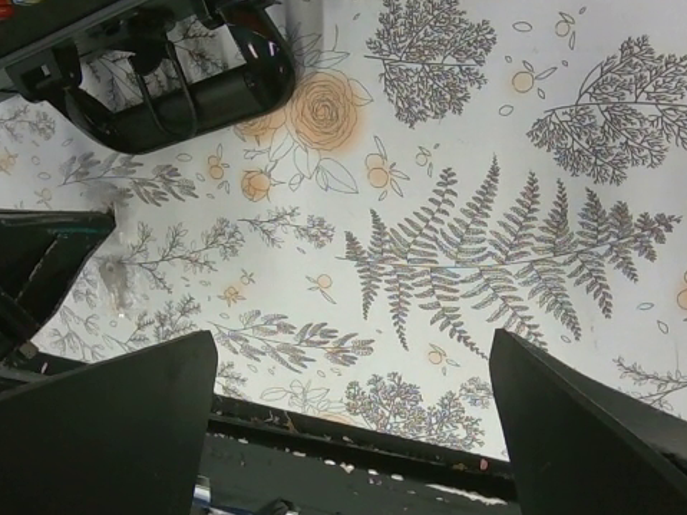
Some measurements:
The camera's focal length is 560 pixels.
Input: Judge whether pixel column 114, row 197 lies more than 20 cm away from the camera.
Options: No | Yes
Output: Yes
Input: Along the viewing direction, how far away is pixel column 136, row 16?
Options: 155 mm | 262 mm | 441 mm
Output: 262 mm
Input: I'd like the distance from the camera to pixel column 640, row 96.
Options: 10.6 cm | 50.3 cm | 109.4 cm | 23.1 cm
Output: 23.1 cm
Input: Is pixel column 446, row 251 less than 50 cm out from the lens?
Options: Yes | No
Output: Yes
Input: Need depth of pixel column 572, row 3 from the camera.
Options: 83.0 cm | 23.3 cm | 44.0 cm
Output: 23.3 cm
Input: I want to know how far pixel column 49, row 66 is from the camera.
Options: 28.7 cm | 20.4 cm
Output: 28.7 cm
